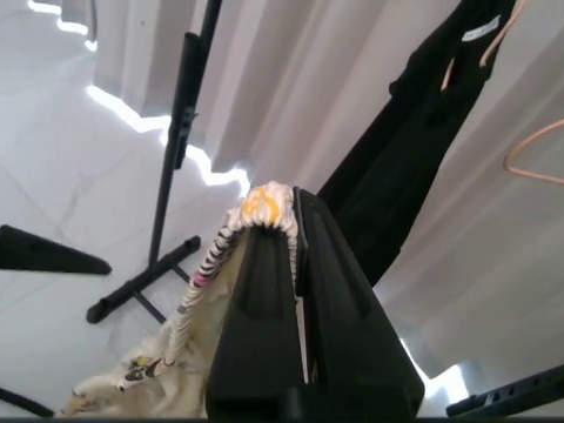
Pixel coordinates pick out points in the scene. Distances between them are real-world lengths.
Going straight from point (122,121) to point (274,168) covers 604 mm.
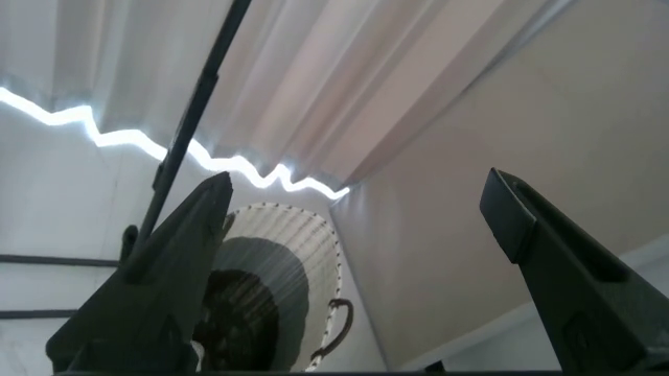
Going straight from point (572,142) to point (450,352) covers 783 mm.
